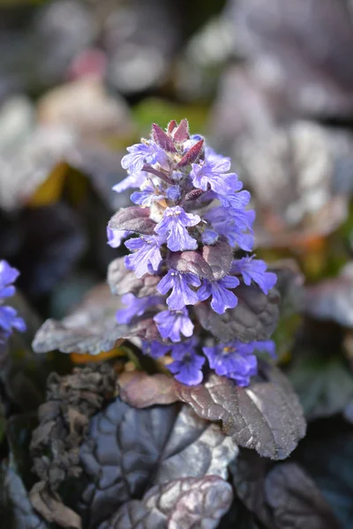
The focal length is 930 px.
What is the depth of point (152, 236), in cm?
24.5
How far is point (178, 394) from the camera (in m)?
0.260
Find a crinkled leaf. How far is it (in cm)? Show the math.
Position in the image: (146, 453)
Endpoints: (86, 473), (220, 430)
Apparent span = √((220 - 86)² + (473 - 430)²) = 141 px
Physical span ≈ 4.0 cm
Depth = focal length · physical span / apparent span = 930 · 4.0 / 141 = 26.4 cm
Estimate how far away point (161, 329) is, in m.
0.254
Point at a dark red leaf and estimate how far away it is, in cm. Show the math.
Position in the image: (251, 411)
Endpoints: (176, 383), (304, 430)
Apparent span = √((304 - 176)² + (430 - 383)²) = 136 px
Physical span ≈ 3.7 cm
Depth = focal length · physical span / apparent span = 930 · 3.7 / 136 = 25.3 cm
